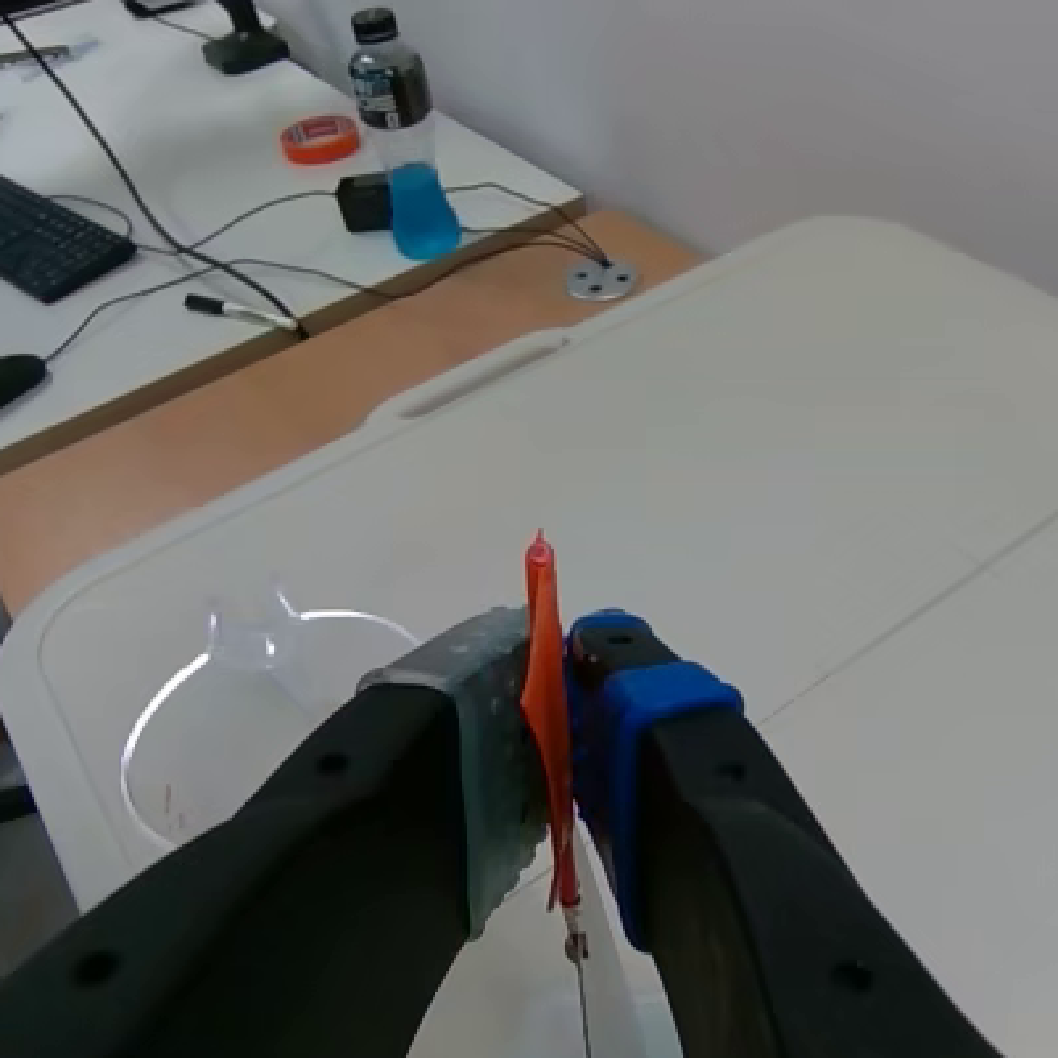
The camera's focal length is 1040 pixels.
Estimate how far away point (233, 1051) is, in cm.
6.9
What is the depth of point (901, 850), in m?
0.36
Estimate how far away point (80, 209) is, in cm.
115.8
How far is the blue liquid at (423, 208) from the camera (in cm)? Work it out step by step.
Actual size ~ 8.6 cm
Endpoints: (421, 164), (426, 256)
Size in pixels = sqrt((426 - 421)**2 + (256 - 164)**2) = 92 px
Distance from the camera = focal length * actual size / size in pixels = 1040 * 8.6 / 92 = 97.2 cm
